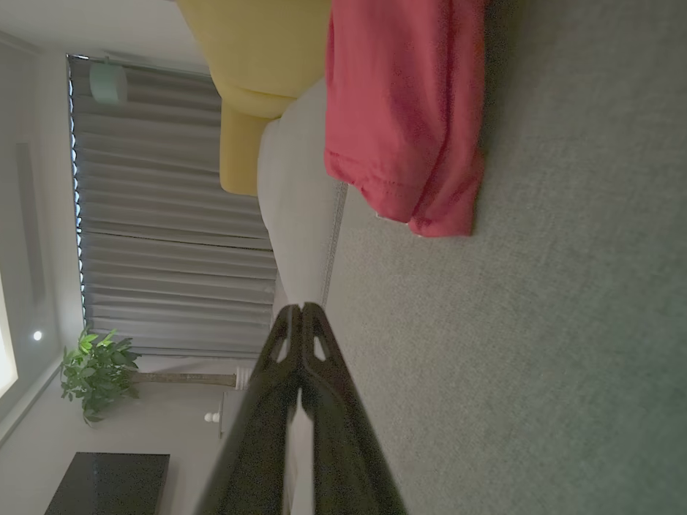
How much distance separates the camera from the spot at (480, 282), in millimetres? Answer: 170 millimetres, roughly.
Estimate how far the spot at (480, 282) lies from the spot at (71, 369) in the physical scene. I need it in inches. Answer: Around 150 inches, point to point.
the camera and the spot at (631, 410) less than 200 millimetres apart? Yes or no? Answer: Yes
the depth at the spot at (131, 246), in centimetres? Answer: Its depth is about 349 centimetres.
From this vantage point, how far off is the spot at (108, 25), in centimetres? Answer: About 194 centimetres from the camera.
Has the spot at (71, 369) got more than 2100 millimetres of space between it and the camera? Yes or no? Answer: Yes
